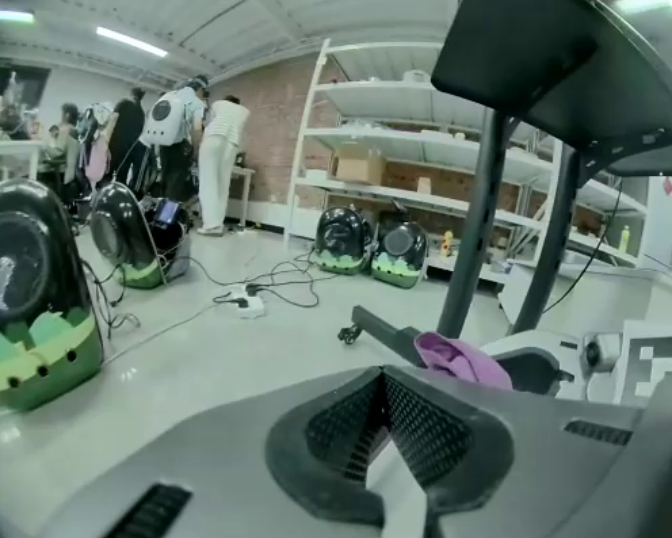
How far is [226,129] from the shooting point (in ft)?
5.297

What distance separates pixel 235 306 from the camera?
0.726 metres

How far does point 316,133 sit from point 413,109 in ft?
2.930

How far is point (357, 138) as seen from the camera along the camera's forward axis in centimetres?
143.0

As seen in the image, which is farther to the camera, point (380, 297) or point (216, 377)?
point (380, 297)

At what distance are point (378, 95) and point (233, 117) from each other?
4.443ft

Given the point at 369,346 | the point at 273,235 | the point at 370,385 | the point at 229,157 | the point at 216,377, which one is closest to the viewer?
the point at 370,385

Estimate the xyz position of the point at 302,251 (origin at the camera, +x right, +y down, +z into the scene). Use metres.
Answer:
(-0.287, -0.151, 1.784)

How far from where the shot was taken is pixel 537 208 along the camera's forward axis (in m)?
1.303

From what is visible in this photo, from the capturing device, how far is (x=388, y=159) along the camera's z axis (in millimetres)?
1865

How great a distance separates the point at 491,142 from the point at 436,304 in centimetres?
88.9

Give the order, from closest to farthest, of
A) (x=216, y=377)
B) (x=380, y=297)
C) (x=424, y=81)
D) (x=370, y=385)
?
(x=370, y=385) → (x=216, y=377) → (x=380, y=297) → (x=424, y=81)

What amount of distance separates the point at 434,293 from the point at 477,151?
1.019 meters

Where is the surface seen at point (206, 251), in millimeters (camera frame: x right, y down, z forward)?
(-917, -121, 1381)

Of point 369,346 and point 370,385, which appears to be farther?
point 369,346

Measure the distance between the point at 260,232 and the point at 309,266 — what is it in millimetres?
1464

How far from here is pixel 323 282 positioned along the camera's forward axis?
1.113 metres

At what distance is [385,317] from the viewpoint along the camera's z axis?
0.796 meters

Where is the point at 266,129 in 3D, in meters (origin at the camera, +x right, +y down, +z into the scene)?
(-1.027, -1.899, 2.521)

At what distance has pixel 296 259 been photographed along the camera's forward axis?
4.894 feet

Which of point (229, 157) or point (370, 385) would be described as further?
point (229, 157)

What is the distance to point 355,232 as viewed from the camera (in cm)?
116.9

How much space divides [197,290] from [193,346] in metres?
0.381
